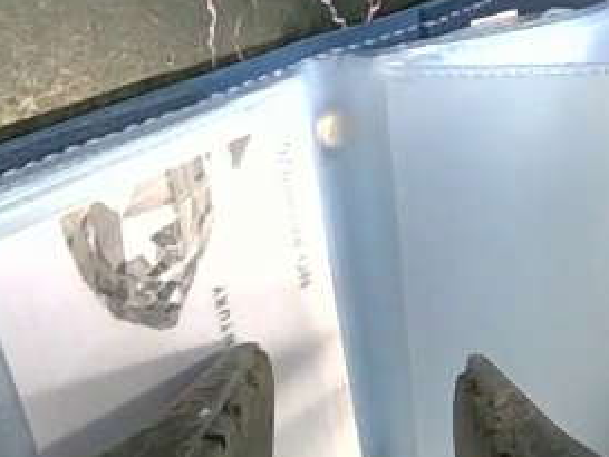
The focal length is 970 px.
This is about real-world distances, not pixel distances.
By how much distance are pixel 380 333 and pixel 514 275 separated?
0.03m

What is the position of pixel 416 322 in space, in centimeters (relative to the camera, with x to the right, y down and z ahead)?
(2.0, 1.6, 16.8)

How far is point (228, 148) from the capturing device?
140 millimetres

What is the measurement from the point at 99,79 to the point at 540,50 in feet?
0.24

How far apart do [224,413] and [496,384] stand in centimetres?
3.5

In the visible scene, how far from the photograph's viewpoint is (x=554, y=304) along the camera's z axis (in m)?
0.16

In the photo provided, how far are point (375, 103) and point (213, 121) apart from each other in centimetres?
3.0

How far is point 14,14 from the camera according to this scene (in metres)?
0.13

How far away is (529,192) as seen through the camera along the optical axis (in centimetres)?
15.3

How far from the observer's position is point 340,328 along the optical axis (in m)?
0.17

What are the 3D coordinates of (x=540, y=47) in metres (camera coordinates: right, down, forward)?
(0.040, -0.030, 0.159)

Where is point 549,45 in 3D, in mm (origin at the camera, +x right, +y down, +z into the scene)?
(41, -31, 159)

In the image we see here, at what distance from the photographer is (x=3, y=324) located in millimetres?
122

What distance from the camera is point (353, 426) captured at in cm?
17.2

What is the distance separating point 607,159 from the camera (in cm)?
14.5

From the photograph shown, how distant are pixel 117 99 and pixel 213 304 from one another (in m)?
0.03

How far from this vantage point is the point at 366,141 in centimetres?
15.6

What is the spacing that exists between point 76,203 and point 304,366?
53 mm
